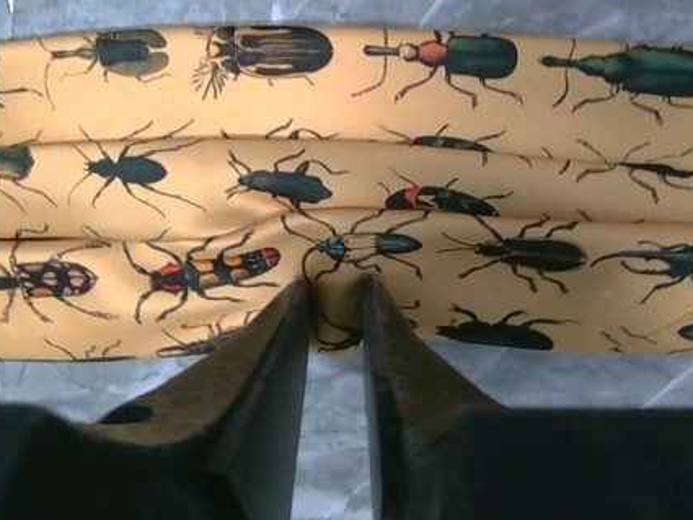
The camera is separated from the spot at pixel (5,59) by 5 inches.
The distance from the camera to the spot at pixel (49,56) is 5 inches.
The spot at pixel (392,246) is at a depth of 6 inches.
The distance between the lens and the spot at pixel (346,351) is 6 inches.
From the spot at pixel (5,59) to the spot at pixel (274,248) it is 3 inches.
